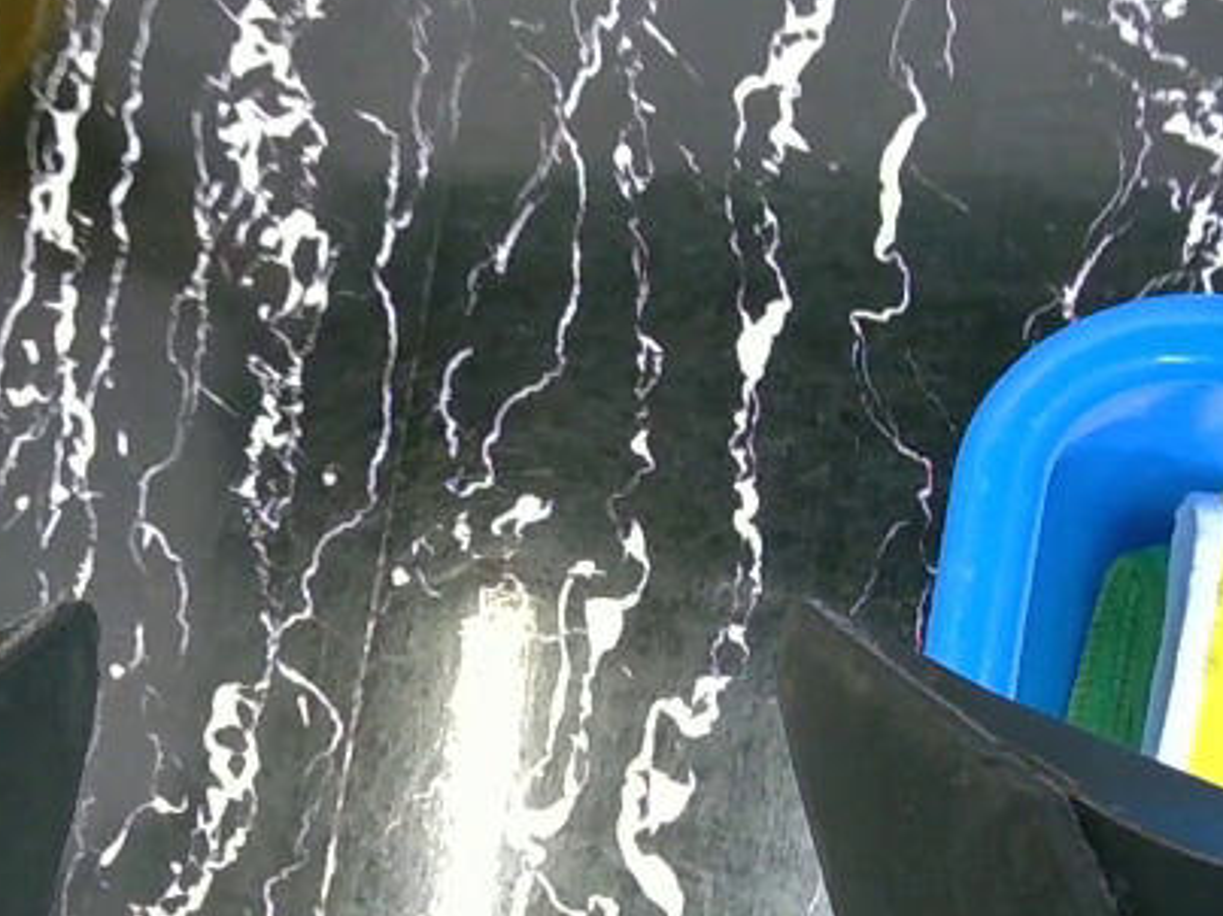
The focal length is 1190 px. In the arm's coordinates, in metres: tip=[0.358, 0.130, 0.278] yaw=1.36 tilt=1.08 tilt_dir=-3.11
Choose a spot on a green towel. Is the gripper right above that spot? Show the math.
Green towel: pixel (1127, 620)
Spot straight below the gripper: (777, 650)
Offset right in the image ~ 0.100 m
Offset up in the image ~ 0.007 m
Image right, in the arm's axes = (cos(yaw), sin(yaw)) = (cos(1.36), sin(1.36)) = (0.209, 0.978)
Image up, in the arm's axes = (-sin(yaw), cos(yaw)) = (-0.978, 0.209)
Move = offset right * image right + offset up * image up = 0.100 * (0.209, 0.978) + 0.007 * (-0.978, 0.209) = (0.014, 0.099) m
Goal = tip + move = (0.358, 0.130) + (0.014, 0.099) = (0.372, 0.229) m
Length of the move = sqrt(0.014**2 + 0.099**2) = 0.100 m
Lined up (within 0.02 m)? 0.100 >= 0.02, so no
